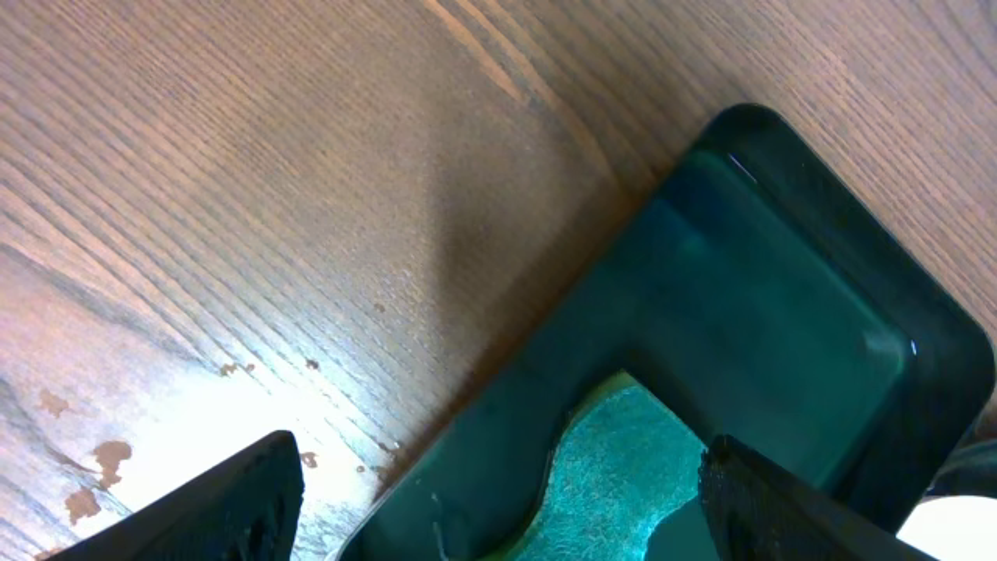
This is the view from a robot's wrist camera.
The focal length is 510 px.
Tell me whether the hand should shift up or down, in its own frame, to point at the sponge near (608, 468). Down
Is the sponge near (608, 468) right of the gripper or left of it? Right
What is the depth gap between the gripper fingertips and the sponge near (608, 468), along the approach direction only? 87 mm
